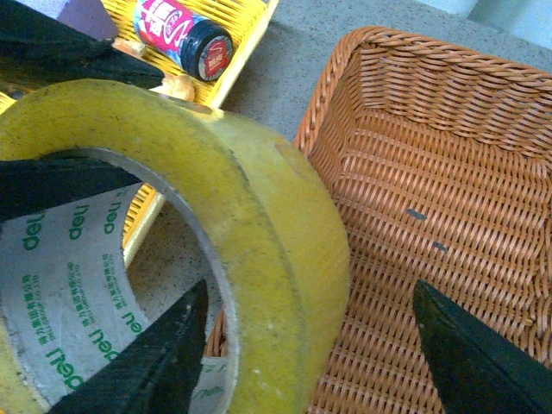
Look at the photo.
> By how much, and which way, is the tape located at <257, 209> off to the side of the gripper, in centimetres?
1.1 centimetres left
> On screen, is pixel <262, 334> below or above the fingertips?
below
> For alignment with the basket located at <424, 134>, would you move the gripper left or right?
right
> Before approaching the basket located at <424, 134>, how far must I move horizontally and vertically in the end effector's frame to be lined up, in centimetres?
12.0 centimetres right, then 2.1 centimetres down
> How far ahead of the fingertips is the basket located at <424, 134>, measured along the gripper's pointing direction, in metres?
0.214 metres
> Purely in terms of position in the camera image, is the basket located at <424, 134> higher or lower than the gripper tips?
higher
